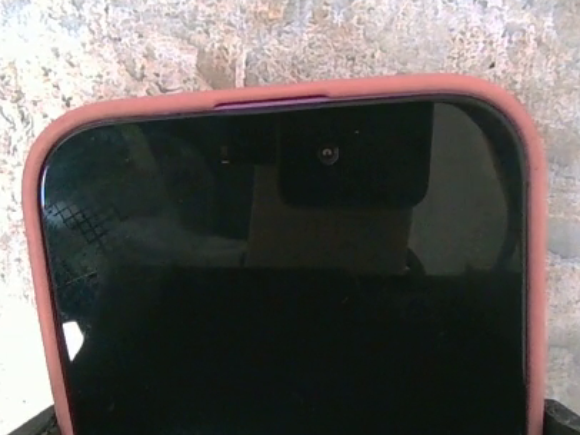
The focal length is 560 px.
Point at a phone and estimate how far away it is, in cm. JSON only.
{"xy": [289, 278], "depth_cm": 8.2}
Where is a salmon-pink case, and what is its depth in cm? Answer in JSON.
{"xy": [416, 85], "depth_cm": 7.7}
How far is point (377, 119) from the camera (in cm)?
7.8
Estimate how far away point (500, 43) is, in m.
0.085
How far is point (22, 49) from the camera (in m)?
0.086
